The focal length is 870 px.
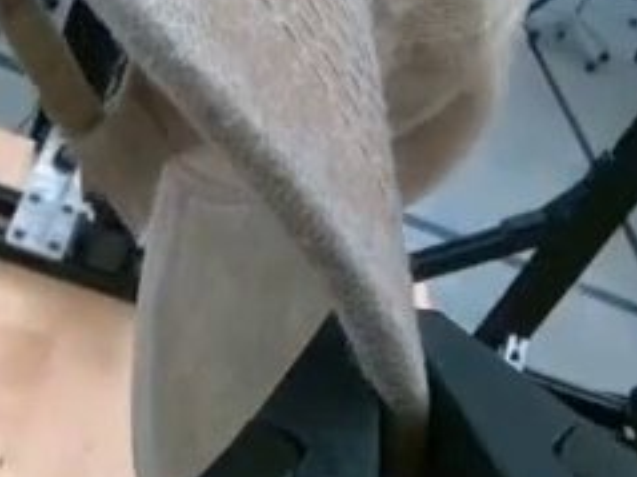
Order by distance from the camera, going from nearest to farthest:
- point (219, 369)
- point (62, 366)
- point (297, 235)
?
point (297, 235)
point (219, 369)
point (62, 366)

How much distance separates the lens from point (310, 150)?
0.269 ft

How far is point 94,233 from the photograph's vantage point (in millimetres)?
751

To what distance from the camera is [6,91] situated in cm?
233.5

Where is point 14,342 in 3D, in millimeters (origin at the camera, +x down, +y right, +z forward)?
(80, -235, 668)

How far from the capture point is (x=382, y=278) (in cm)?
8.4

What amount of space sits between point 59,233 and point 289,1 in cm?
70.3

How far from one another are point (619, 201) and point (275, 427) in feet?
2.25

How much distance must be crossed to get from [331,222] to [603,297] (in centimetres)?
318.6

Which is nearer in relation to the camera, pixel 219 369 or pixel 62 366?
pixel 219 369

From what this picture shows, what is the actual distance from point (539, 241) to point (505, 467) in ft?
2.30

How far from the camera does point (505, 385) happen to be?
0.272 ft

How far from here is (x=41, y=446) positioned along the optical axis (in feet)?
2.01

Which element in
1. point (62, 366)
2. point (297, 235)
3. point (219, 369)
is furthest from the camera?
point (62, 366)

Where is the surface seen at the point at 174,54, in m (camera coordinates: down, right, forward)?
(-0.016, -0.013, 0.074)

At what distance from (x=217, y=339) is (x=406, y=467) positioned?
0.05m

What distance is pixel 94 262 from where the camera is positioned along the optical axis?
744 millimetres

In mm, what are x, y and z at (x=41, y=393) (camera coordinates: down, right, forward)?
(115, -207, 647)

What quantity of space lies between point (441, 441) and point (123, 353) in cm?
65.7

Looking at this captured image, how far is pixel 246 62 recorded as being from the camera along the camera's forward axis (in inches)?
3.13

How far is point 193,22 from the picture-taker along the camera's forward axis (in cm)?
7.6

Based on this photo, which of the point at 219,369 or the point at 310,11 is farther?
the point at 219,369
